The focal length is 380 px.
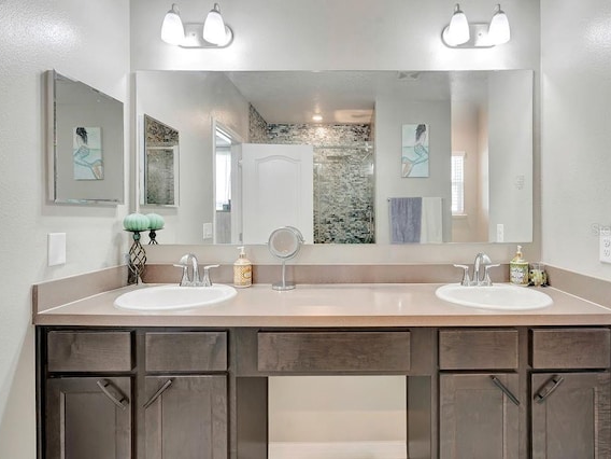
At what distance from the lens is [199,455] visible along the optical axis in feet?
4.42

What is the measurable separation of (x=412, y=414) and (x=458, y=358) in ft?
2.00

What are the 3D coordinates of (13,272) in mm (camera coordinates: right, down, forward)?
(-953, 139, 1259)

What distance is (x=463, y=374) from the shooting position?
4.34ft

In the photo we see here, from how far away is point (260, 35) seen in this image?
1923mm

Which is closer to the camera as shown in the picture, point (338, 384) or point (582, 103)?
point (582, 103)

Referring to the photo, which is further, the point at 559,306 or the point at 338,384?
the point at 338,384

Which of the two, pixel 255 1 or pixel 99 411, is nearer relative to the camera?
pixel 99 411

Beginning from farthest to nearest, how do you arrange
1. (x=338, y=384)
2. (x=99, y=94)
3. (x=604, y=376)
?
1. (x=338, y=384)
2. (x=99, y=94)
3. (x=604, y=376)

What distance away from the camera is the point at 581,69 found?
1528mm

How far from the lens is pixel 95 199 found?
5.42ft

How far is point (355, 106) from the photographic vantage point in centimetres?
191

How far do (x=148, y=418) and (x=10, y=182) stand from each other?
915 mm

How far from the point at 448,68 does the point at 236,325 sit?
1594 millimetres

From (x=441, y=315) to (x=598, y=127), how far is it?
939 mm

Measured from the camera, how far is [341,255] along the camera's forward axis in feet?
6.36

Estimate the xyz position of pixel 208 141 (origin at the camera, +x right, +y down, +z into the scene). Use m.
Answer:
(-0.50, -0.45, 1.96)

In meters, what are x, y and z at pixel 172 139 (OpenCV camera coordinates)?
(-0.68, -0.46, 1.96)

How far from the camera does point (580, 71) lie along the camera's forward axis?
1537 mm

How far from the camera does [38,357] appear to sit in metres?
1.35

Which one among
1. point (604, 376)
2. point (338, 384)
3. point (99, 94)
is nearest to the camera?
point (604, 376)

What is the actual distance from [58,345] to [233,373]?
0.62m

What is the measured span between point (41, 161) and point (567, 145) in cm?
212
